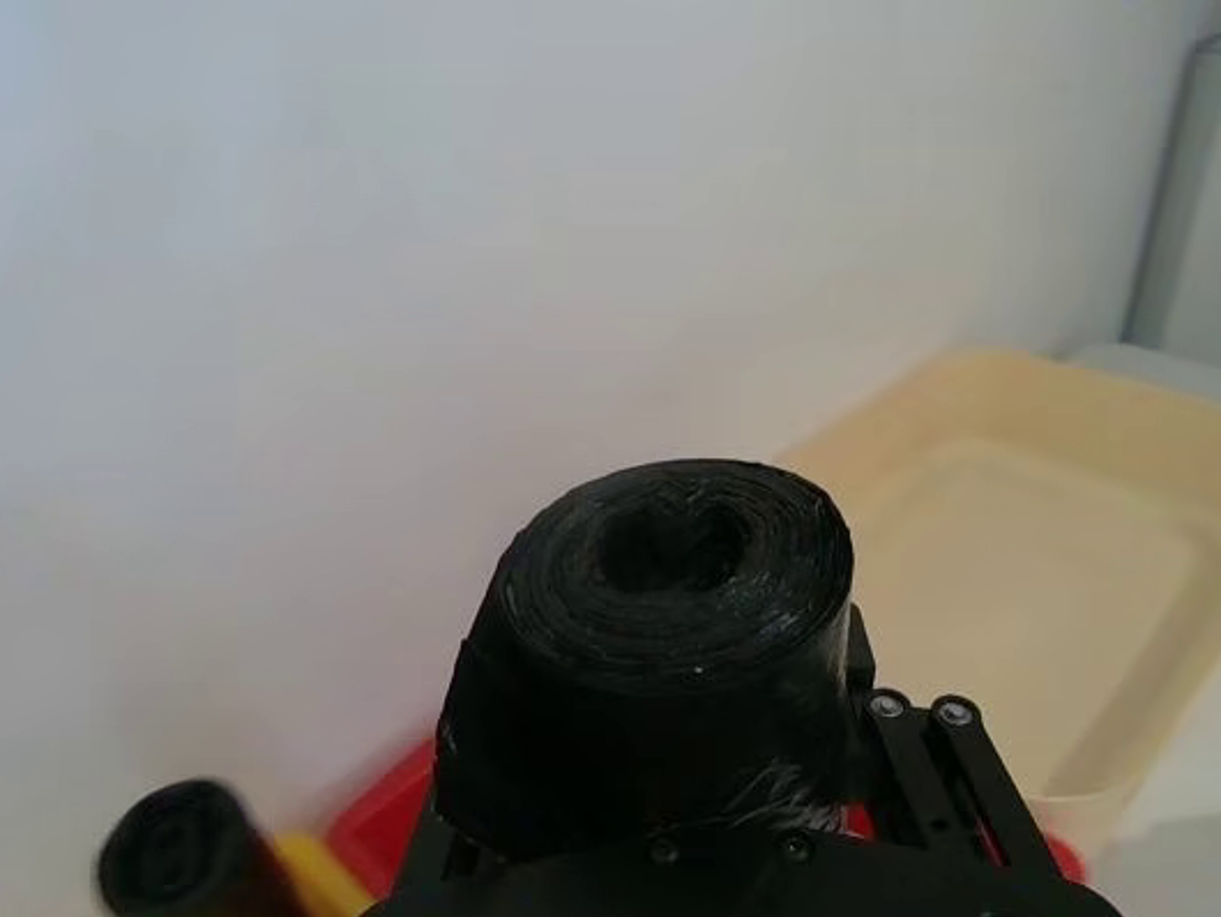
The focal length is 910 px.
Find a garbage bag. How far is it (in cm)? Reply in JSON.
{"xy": [660, 625], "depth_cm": 11.9}
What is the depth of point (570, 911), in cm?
11.1
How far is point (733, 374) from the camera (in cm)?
49.3
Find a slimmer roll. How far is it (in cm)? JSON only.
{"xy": [203, 888], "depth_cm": 23.4}
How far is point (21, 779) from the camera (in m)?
0.275
